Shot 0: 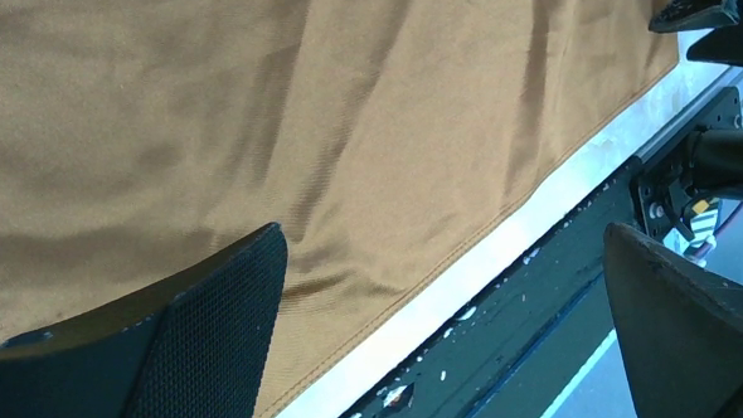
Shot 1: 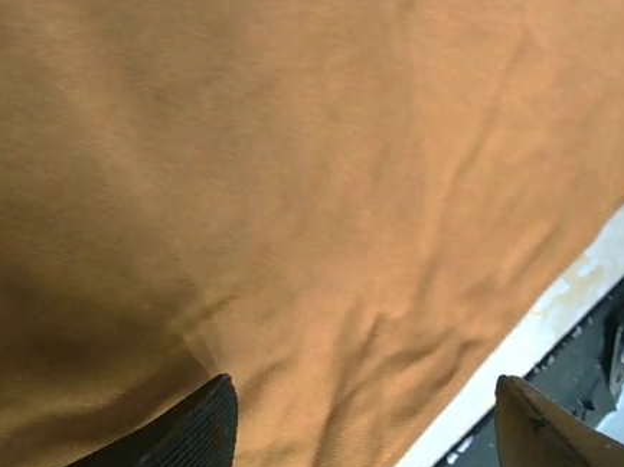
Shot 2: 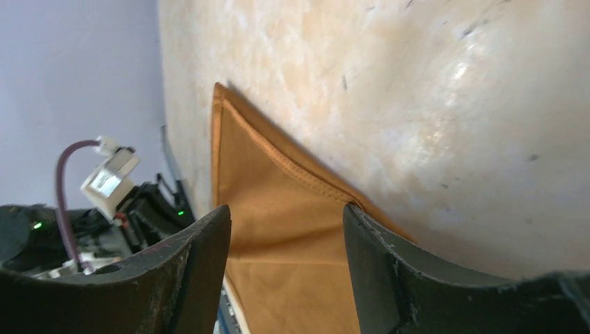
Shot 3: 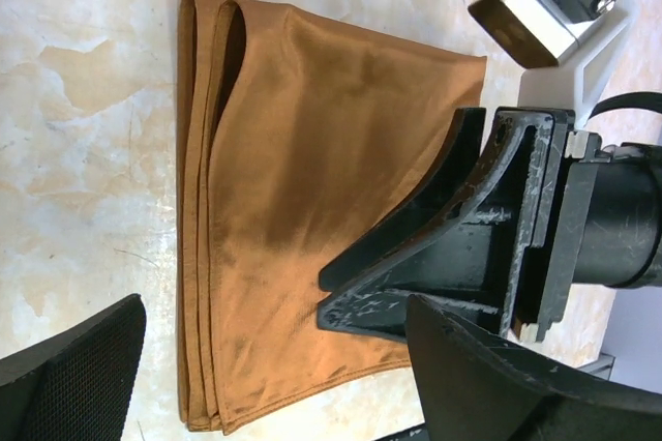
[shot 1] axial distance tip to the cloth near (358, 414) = 3 centimeters
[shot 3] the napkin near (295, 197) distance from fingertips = 14 centimeters
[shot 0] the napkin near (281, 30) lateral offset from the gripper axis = 7 centimeters left
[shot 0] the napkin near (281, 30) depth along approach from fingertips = 12 centimeters
